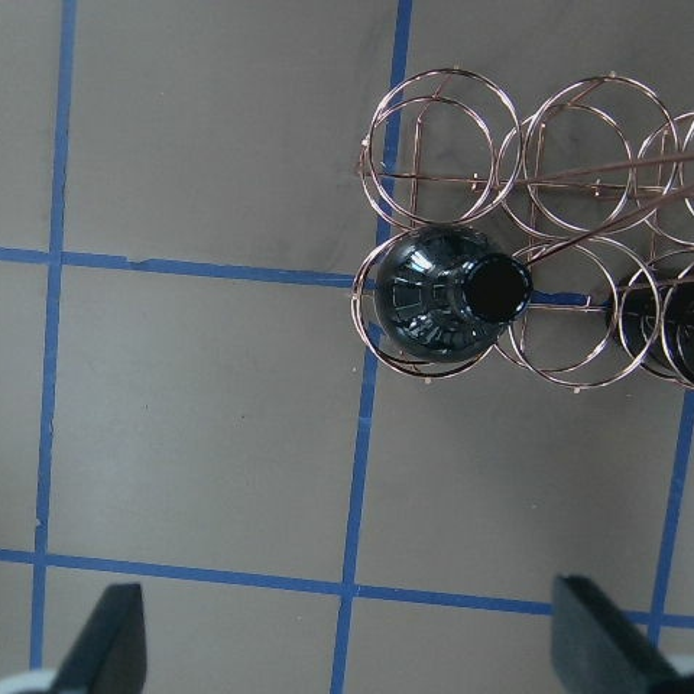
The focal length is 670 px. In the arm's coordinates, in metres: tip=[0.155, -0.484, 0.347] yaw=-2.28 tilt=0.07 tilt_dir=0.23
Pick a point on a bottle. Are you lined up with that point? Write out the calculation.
Bottle: pixel (450, 292)
Spot straight below the gripper: (337, 400)
Error right in the picture ≈ 0.045 m
Error up in the picture ≈ 0.074 m
Picture right, in the arm's axes = (cos(yaw), sin(yaw)) = (cos(-2.28), sin(-2.28)) = (-0.651, -0.759)
Picture up, in the arm's axes = (-sin(yaw), cos(yaw)) = (0.759, -0.651)
Move = error right × picture right + error up × picture up = 0.045 × (-0.651, -0.759) + 0.074 × (0.759, -0.651) = (0.027, -0.082) m
Target = tip + move = (0.155, -0.484) + (0.027, -0.082) = (0.182, -0.566) m
Length of the move = √(0.027² + (-0.082)²) = 0.086 m
Lined up (within 0.02 m)? 0.086 ≥ 0.02, so no
